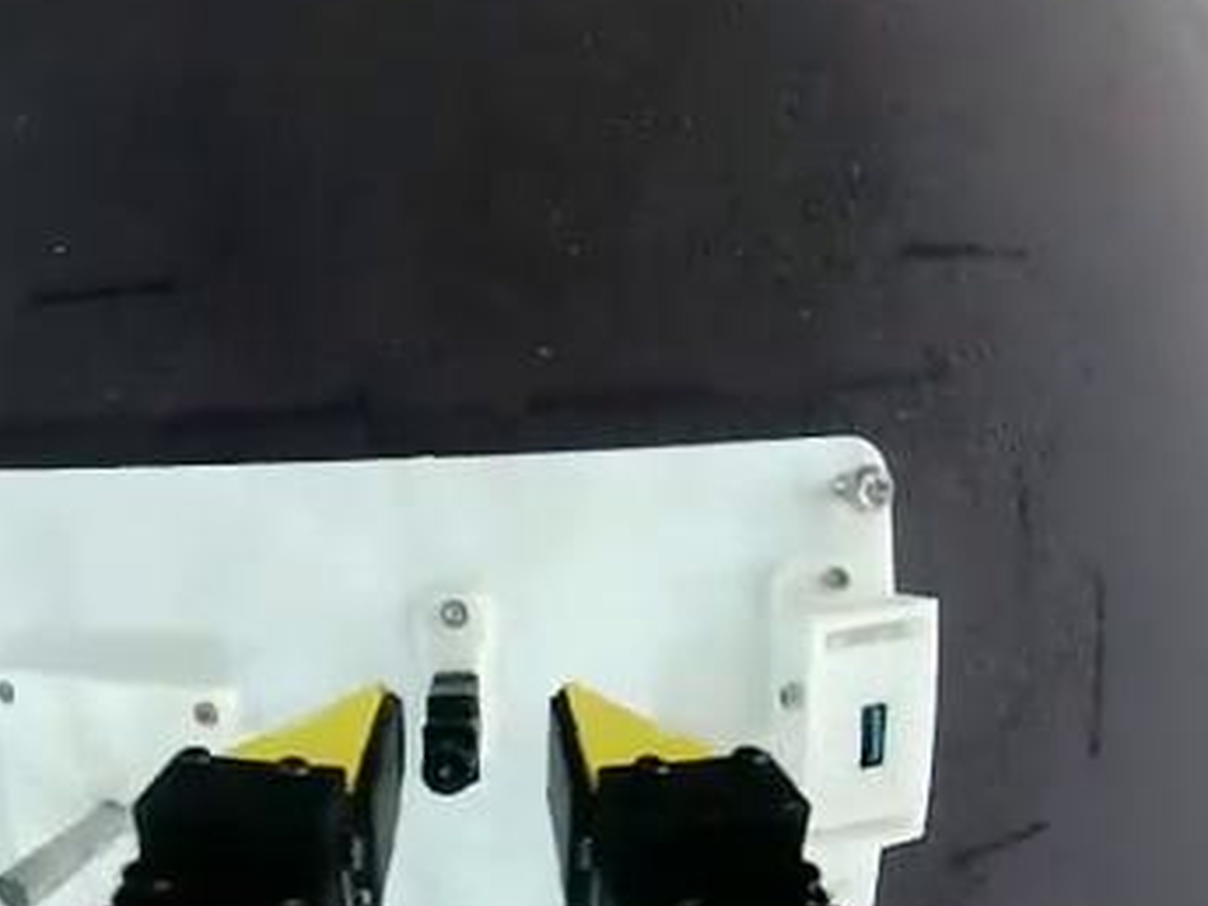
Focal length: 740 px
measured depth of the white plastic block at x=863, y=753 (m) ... 0.117
